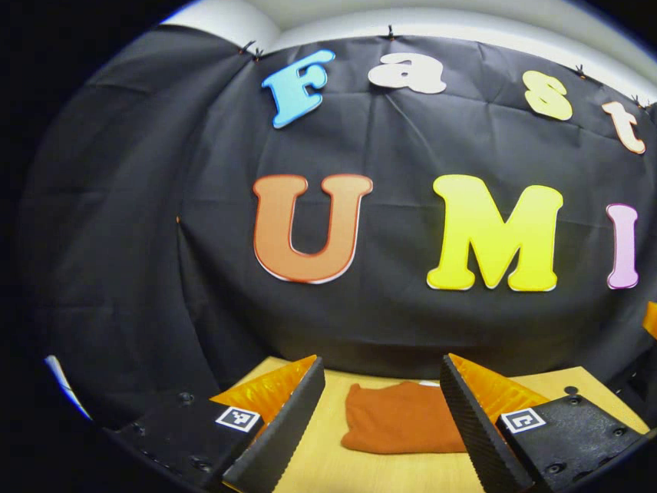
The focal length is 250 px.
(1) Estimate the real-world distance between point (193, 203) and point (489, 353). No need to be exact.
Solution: 97 centimeters
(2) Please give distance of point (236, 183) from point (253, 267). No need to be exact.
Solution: 27 centimeters
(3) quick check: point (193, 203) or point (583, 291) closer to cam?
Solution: point (583, 291)
